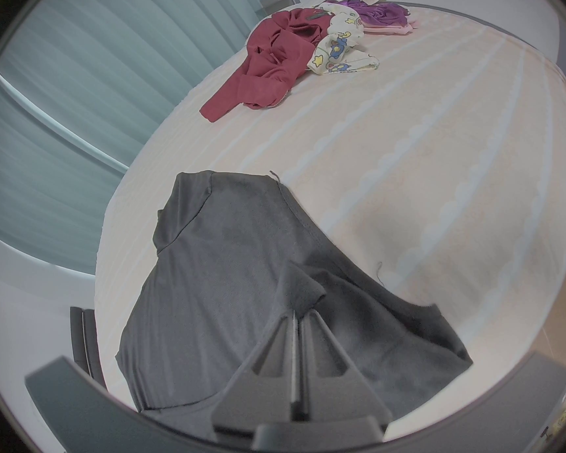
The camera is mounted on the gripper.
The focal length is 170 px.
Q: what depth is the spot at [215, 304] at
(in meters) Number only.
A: 0.183
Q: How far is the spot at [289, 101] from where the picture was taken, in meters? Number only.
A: 0.253
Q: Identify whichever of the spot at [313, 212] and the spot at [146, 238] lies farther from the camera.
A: spot at [146, 238]
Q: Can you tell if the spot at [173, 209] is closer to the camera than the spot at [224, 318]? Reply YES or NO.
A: NO
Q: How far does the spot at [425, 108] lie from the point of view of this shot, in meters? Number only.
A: 0.140
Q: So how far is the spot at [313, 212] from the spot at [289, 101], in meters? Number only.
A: 0.219
